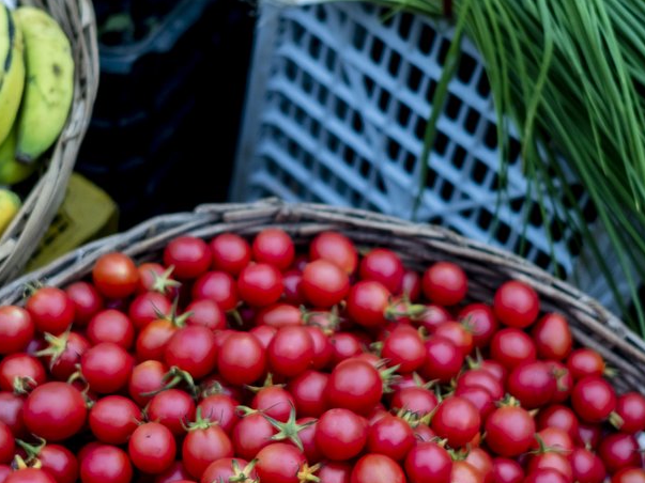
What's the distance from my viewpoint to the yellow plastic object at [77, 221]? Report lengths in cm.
Its depth is about 115.1 centimetres.
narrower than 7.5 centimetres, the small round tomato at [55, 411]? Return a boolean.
True
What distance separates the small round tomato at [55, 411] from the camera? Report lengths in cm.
Roughly 90.0 centimetres from the viewpoint.
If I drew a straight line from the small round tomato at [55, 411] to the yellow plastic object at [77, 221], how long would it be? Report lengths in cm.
That's roughly 28.0 centimetres.
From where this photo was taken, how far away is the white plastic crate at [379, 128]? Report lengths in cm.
I'd estimate 120.3 centimetres.
